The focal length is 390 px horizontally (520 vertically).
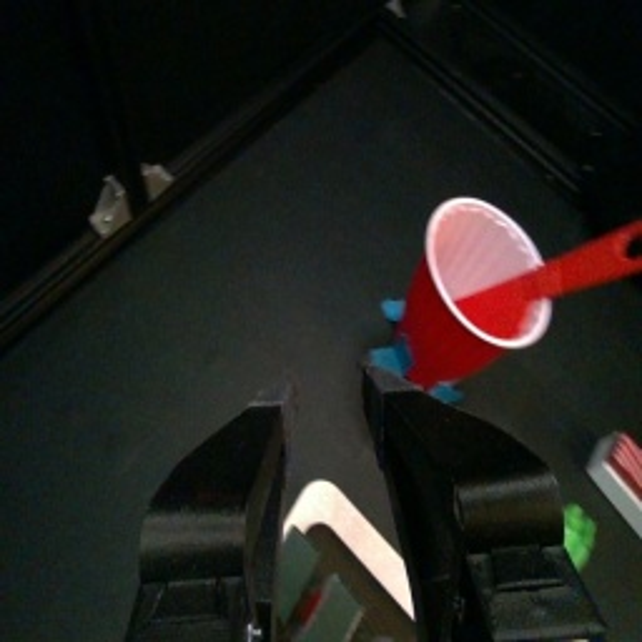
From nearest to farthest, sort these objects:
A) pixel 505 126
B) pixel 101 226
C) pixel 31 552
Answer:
pixel 31 552 → pixel 101 226 → pixel 505 126

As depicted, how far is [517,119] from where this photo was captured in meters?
0.565

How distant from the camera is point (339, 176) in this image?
1.534 feet

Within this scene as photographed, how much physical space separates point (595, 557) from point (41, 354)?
1.643 feet

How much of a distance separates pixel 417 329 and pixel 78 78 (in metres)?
0.305

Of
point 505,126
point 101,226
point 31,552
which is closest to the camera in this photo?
point 31,552

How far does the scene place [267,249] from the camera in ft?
1.343

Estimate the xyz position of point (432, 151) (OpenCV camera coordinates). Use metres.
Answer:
(0.145, -0.171, 0.517)

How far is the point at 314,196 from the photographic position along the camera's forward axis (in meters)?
0.448

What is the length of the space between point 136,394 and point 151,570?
290 mm

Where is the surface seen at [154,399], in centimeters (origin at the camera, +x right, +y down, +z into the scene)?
(-14.2, 4.8, 33.1)

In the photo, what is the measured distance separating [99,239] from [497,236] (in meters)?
0.362

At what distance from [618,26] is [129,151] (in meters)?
0.651

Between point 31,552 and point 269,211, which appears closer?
point 31,552

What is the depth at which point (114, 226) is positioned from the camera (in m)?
0.370

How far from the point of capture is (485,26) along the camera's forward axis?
645mm

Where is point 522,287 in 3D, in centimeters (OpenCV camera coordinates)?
(16.0, -2.2, 31.1)

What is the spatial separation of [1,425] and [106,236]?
144 mm

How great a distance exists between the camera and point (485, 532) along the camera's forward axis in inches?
2.77

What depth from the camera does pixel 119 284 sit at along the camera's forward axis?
365mm

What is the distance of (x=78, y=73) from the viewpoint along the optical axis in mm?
293

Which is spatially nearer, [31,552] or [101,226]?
[31,552]

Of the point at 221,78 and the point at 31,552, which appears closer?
the point at 31,552
